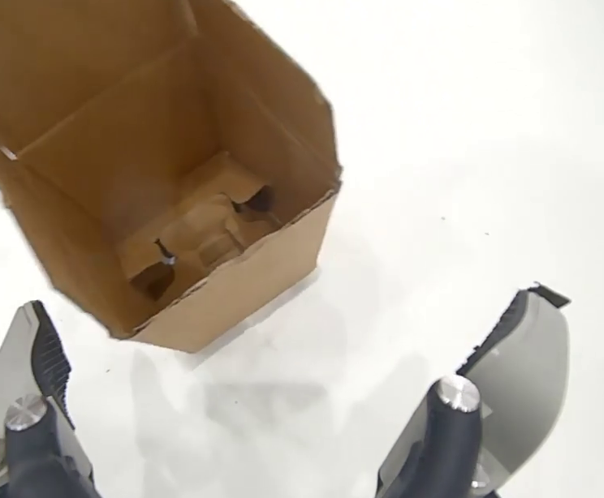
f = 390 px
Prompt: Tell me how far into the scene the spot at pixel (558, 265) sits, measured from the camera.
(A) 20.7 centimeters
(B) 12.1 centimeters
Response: (A) 20.7 centimeters

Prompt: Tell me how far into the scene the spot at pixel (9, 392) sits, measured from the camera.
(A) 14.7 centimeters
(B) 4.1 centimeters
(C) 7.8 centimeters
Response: (C) 7.8 centimeters

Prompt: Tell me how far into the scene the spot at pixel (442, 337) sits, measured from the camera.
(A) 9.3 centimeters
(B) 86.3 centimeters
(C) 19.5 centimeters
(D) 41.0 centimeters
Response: (C) 19.5 centimeters

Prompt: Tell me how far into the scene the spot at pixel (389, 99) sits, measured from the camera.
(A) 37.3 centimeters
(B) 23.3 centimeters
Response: (B) 23.3 centimeters

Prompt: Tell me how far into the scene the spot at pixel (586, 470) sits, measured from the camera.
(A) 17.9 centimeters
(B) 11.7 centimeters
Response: (A) 17.9 centimeters

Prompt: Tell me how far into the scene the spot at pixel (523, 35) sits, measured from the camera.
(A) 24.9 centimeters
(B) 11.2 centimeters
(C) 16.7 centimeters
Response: (A) 24.9 centimeters

